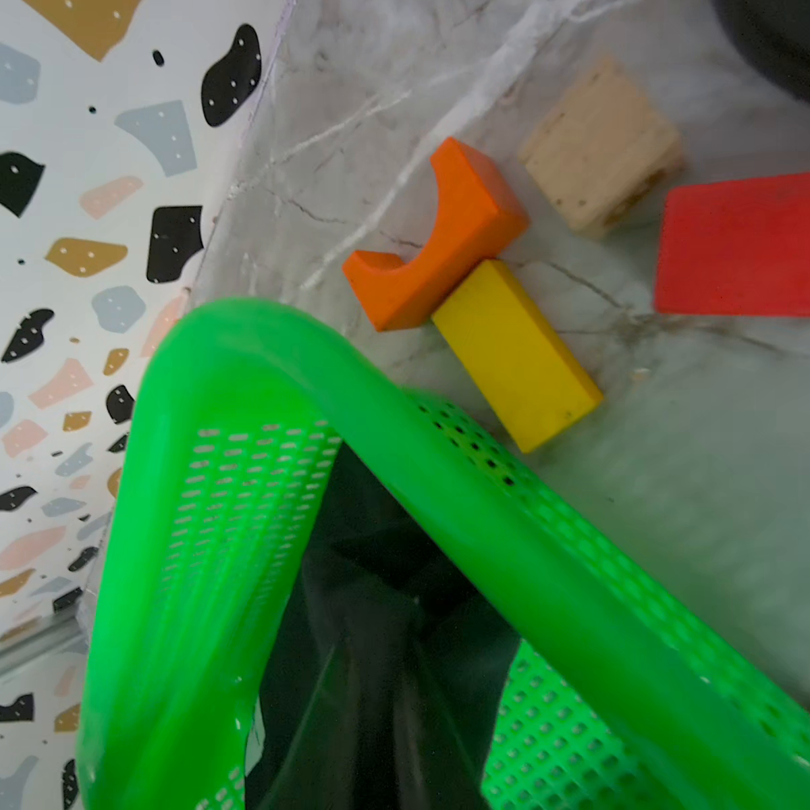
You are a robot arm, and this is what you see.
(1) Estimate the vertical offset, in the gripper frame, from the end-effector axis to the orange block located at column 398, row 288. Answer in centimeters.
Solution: up: 4.9 centimeters
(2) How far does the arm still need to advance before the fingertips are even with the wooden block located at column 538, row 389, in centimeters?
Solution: about 7.6 centimeters
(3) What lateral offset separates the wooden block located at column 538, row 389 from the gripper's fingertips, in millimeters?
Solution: right: 53 millimeters
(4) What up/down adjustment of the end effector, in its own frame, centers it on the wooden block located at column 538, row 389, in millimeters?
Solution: up: 23 millimeters
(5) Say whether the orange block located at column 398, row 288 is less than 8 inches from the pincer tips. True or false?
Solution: true
